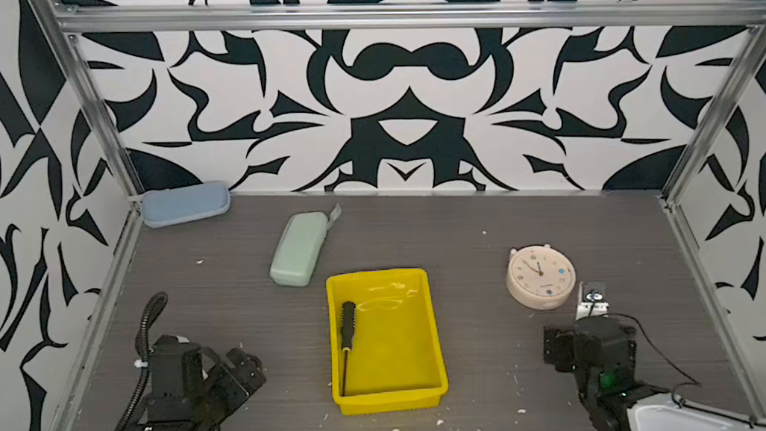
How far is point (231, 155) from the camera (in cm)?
119.7
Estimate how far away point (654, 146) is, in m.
1.192
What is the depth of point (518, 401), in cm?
93.5
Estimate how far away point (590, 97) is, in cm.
110.9
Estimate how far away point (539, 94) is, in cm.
110.0
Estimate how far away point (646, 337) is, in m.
0.803
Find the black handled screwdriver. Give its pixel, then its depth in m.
(349, 307), 1.026 m
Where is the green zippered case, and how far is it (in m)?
(297, 255), 1.085 m
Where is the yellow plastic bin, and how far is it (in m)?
(385, 340), 1.016 m
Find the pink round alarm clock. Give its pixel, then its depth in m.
(538, 276), 1.070 m
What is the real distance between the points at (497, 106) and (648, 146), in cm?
34.6
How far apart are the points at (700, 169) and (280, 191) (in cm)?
90.6
